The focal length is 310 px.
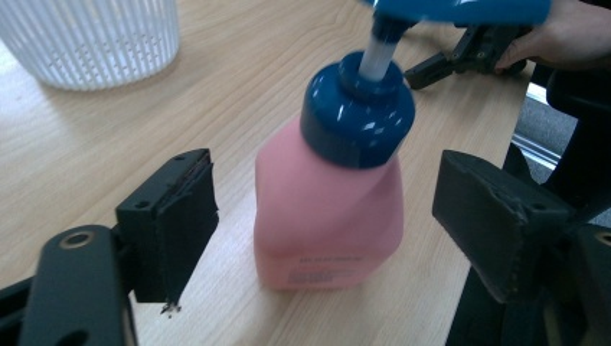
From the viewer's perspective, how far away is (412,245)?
0.718 feet

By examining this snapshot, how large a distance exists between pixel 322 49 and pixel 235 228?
0.220 m

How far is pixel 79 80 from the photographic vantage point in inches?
9.53

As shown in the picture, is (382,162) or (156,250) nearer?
(156,250)

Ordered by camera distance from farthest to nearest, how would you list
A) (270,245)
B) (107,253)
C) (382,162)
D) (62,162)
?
1. (62,162)
2. (270,245)
3. (382,162)
4. (107,253)

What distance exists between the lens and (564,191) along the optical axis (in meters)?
0.383

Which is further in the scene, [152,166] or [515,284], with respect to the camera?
[152,166]

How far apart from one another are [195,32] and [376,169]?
0.292 meters

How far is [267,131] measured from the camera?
260 millimetres

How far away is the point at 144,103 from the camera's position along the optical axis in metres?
0.260

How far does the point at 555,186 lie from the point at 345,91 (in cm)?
42.4

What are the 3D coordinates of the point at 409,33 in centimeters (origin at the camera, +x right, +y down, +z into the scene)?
(12.7, -17.0, 38.0)

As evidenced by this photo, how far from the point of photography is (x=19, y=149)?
22.1cm

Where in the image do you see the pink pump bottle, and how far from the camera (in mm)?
[327,216], 121 mm

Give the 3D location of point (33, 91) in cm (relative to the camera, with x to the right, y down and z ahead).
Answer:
(-22.1, -6.6, 25.2)

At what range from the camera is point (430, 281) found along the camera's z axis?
206 millimetres

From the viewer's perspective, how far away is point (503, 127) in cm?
30.3

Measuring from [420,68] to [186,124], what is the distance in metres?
0.216
